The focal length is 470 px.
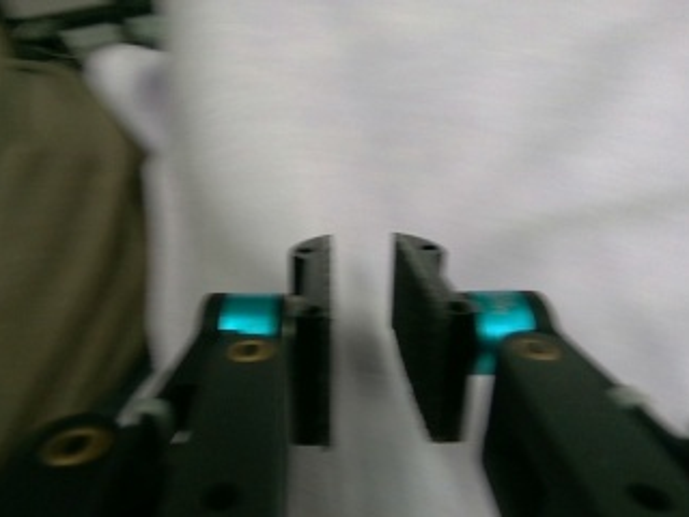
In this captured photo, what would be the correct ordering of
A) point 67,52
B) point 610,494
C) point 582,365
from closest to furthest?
point 610,494, point 582,365, point 67,52

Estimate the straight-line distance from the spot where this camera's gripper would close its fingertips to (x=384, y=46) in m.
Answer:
0.126

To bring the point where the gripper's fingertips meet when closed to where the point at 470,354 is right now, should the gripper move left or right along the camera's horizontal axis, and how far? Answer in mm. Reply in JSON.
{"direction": "right", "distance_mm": 20}

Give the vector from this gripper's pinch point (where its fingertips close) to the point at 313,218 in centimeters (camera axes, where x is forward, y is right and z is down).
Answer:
(5.2, -1.2, -2.3)

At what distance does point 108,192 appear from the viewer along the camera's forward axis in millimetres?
229

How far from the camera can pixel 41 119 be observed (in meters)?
0.218

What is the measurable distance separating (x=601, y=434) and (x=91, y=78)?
0.321 metres

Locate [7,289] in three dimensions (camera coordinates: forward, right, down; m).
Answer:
(0.178, -0.136, 0.013)

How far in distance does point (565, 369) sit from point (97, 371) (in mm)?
200

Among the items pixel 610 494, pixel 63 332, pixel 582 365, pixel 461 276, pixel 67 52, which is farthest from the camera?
pixel 67 52

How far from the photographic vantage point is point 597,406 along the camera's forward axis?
0.200 ft

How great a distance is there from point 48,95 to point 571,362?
0.276 metres

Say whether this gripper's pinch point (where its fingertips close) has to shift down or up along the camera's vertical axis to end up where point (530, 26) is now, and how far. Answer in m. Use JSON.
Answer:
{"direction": "up", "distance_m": 0.101}

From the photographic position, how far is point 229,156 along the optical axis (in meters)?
0.173

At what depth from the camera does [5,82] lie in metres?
0.220

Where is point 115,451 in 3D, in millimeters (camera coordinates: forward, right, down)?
(53, -27, 23)

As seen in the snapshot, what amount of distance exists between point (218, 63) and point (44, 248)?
110 mm

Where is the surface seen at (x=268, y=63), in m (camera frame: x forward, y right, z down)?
(0.196, -0.033, -0.083)

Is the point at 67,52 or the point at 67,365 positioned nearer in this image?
the point at 67,365

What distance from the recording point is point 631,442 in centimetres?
5.5

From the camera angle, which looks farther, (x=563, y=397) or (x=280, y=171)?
(x=280, y=171)

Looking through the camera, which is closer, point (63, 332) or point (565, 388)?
point (565, 388)

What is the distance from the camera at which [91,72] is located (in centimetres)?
28.2

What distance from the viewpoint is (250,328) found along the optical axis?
0.080 m

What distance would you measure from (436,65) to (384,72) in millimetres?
21

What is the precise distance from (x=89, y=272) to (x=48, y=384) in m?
0.051

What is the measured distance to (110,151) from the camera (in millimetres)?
246
